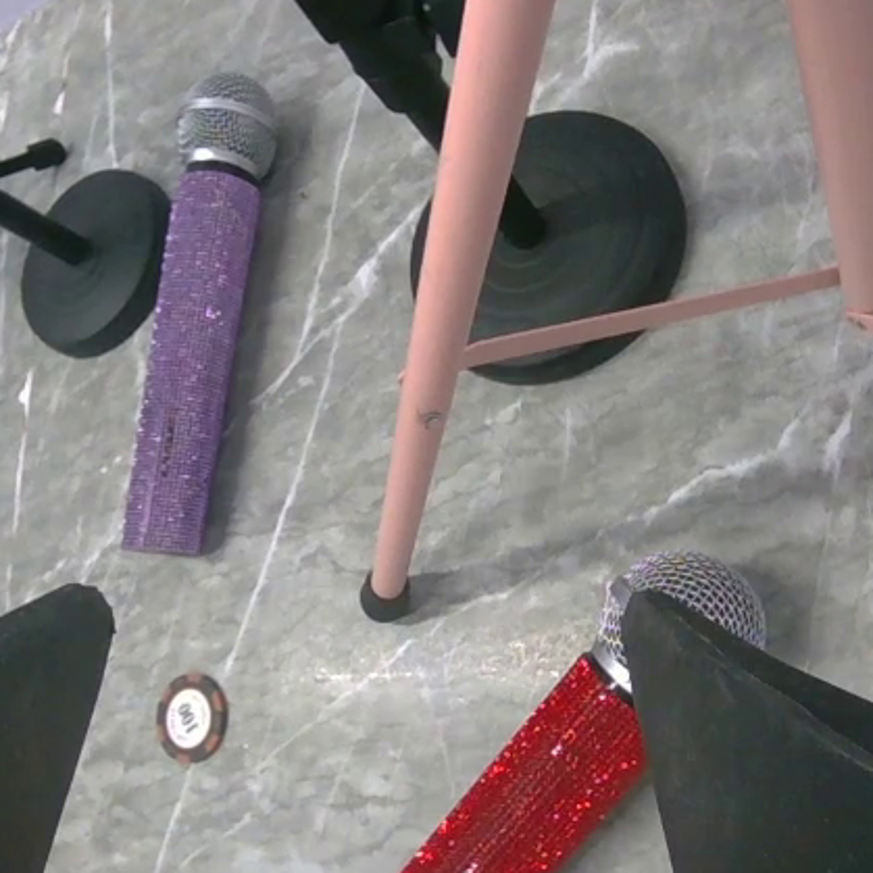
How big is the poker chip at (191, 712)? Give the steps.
Actual span ≈ 4.0 cm
Opposite edges: (191, 674), (191, 763)
Span in pixels = 763 − 674 = 89 px
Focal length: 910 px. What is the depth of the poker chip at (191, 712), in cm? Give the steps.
Distance from the camera = focal length × actual span / span in pixels = 910 × 4.0 / 89 = 40.9 cm
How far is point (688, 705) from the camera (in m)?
0.115
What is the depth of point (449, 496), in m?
0.373
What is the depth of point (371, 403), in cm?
40.3
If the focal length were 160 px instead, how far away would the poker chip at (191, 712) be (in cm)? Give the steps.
Distance from the camera = focal length × actual span / span in pixels = 160 × 4.0 / 89 = 7.2 cm
